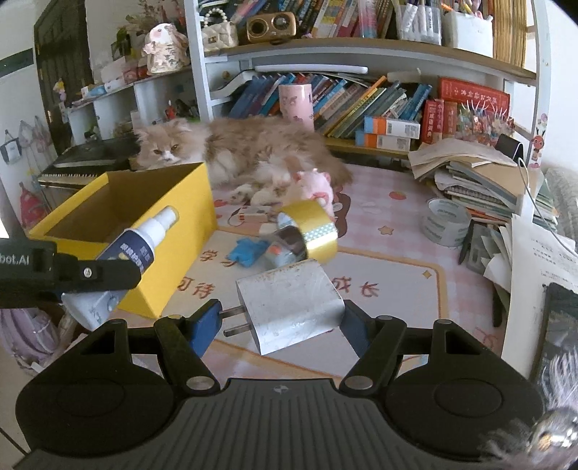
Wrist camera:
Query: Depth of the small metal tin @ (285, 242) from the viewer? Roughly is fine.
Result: 333 mm.
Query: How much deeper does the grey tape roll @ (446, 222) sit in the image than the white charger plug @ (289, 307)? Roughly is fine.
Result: 227 mm.
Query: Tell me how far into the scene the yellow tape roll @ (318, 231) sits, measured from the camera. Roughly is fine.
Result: 312 mm.
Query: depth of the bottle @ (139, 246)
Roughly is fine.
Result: 169 mm.
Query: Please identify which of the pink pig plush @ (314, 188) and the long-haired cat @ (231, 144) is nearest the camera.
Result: The pink pig plush.
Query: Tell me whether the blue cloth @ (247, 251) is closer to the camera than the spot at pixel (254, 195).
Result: Yes.
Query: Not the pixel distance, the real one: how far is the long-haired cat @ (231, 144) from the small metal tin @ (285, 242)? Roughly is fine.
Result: 339 mm.
